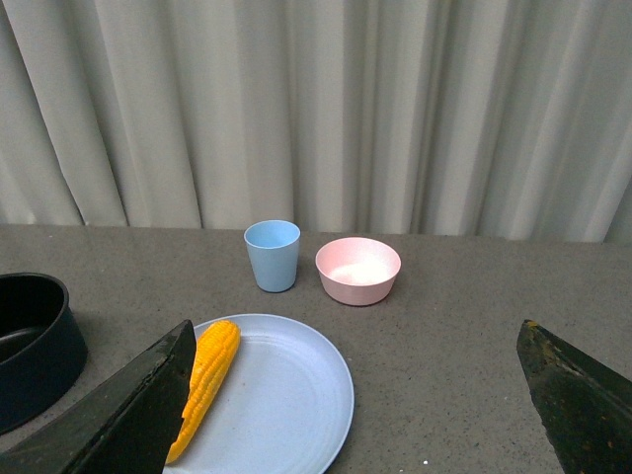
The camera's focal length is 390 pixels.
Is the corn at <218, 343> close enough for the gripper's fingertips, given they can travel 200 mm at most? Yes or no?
No

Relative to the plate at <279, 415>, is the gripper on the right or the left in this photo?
Right

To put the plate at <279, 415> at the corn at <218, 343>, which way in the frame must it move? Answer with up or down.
Up

